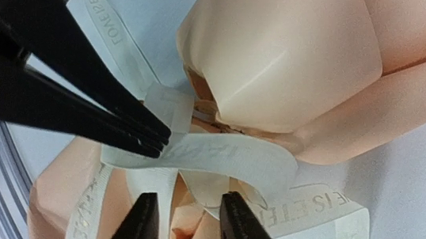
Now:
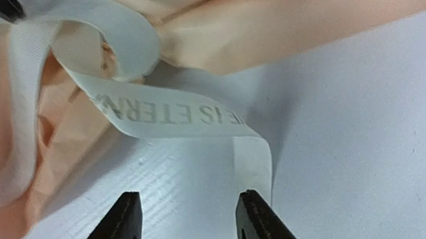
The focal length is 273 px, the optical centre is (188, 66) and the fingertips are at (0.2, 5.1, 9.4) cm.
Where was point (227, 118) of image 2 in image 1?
[335, 201]
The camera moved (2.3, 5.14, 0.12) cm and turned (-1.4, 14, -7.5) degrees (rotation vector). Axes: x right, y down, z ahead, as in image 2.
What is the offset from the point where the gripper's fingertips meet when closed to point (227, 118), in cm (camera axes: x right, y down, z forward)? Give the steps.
Match in image 1: (335, 201)
Lens distortion: too large to triangulate
Depth: about 13.3 cm
Right of the camera = (x - centre x) * depth / focal length = (227 - 188) * 13.3 / 273 = 1.9 cm
Down from the camera = (y - centre y) * depth / focal length = (118 - 66) * 13.3 / 273 = 2.5 cm
Offset = (right, down, depth) - fingertips = (1.9, 2.5, 13.3) - (0.2, 5.1, 9.4) = (1.7, -2.6, 3.9) cm
Between the fingers? no
